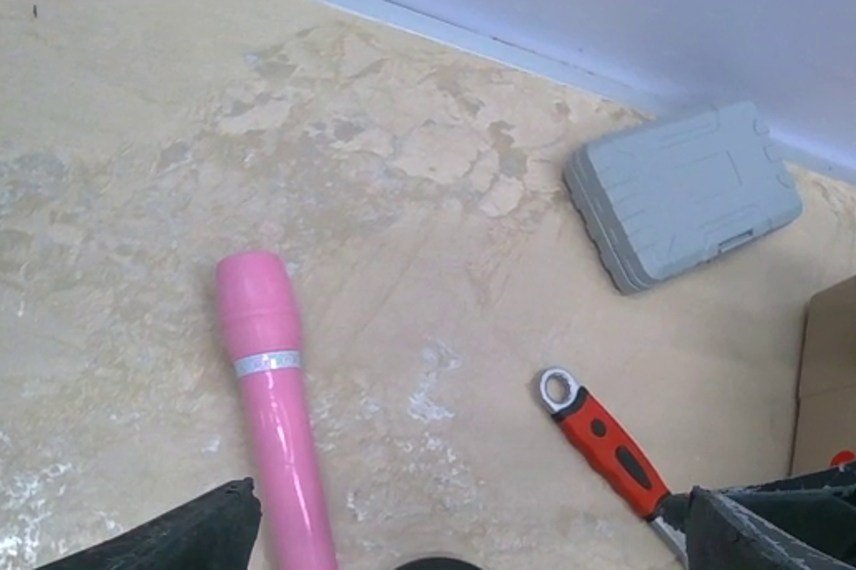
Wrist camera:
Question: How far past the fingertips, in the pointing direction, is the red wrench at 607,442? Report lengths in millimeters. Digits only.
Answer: 229

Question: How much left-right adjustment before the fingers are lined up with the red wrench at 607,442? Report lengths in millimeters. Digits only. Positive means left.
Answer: -78

